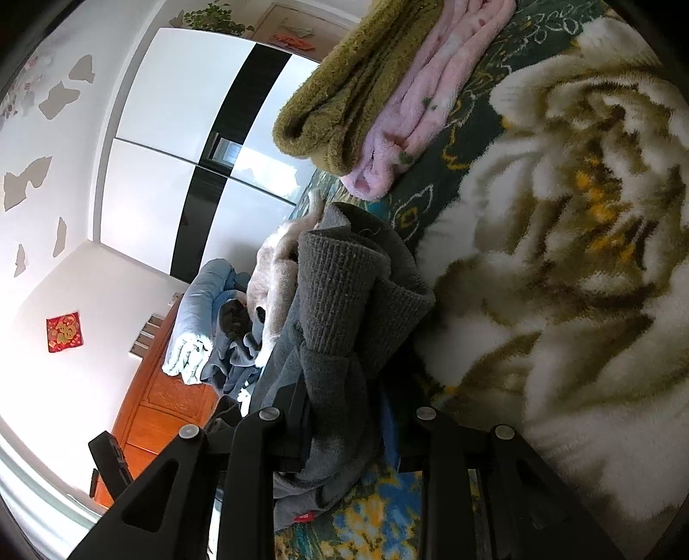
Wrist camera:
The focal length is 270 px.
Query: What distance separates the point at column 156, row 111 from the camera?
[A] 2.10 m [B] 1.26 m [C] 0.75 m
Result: B
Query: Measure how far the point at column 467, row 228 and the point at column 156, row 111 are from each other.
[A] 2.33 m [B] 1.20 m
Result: A
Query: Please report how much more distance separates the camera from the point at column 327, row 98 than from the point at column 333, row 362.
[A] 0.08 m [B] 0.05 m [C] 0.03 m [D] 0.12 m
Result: A
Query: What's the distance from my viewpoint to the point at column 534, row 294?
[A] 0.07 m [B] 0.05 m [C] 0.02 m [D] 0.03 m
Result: A
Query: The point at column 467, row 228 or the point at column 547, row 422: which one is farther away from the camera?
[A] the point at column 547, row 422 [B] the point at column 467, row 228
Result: B
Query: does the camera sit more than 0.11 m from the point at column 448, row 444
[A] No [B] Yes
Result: A
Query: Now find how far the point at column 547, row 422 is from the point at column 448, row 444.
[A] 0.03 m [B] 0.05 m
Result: A
